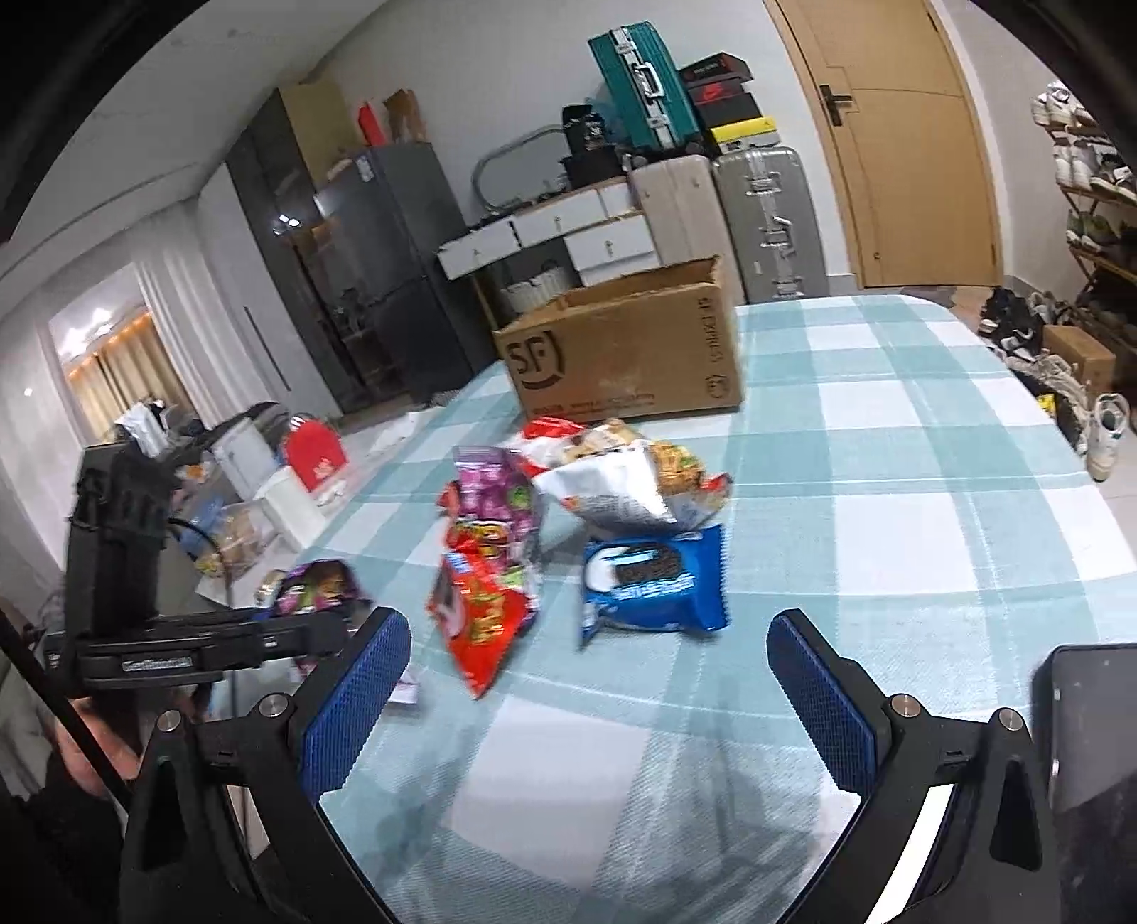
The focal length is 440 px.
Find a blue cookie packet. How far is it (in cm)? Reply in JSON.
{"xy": [649, 582], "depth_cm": 21.7}
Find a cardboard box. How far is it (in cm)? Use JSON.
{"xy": [637, 345], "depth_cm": 35.8}
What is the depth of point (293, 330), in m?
2.583
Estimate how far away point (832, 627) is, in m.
0.187
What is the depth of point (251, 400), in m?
2.850
